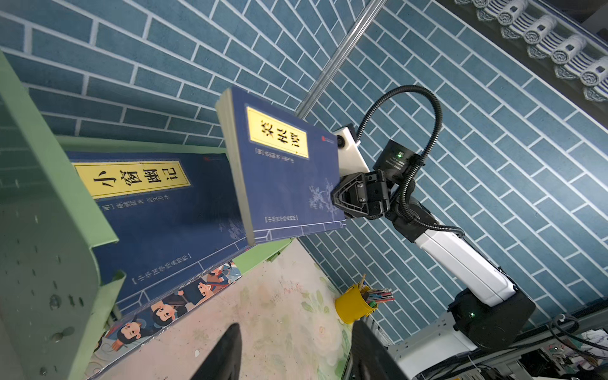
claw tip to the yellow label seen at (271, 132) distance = 17.1 cm.
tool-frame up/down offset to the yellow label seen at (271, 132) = 5.5 cm up.
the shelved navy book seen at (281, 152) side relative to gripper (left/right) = Left.
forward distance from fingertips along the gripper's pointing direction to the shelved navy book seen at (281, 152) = 16.2 cm.
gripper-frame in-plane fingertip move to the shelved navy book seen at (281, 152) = 1.2 cm to the left, 3.6 cm up.
